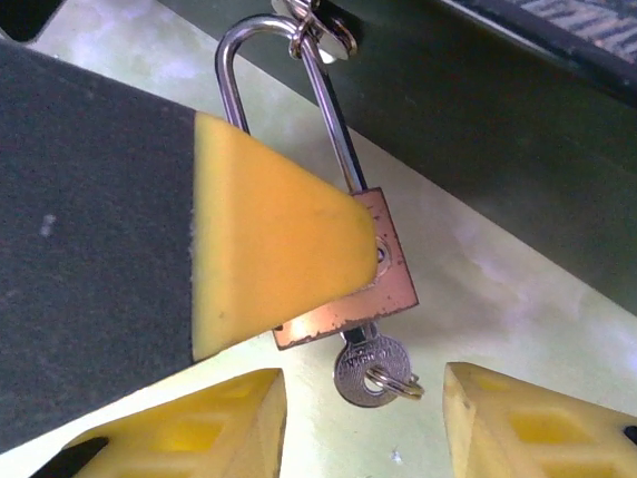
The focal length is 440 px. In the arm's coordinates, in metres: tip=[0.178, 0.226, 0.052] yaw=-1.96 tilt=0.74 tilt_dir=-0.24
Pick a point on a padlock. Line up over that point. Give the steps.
Padlock: at (391, 294)
Spot straight below the gripper: (364, 386)
Offset right in the picture ≈ 0.007 m
Offset up in the picture ≈ 0.018 m
Picture right, in the arm's axes = (cos(yaw), sin(yaw)) = (cos(-1.96), sin(-1.96)) = (-0.379, -0.925)
Picture up, in the arm's axes = (-sin(yaw), cos(yaw)) = (0.925, -0.379)
Move = offset right × picture right + offset up × picture up = 0.007 × (-0.379, -0.925) + 0.018 × (0.925, -0.379) = (0.014, -0.013) m
New position = tip + move = (0.178, 0.226) + (0.014, -0.013) = (0.192, 0.213) m
Distance to move = √(0.014² + (-0.013)²) = 0.019 m
Lined up already (within 0.02 m)? 0.019 < 0.02, so yes
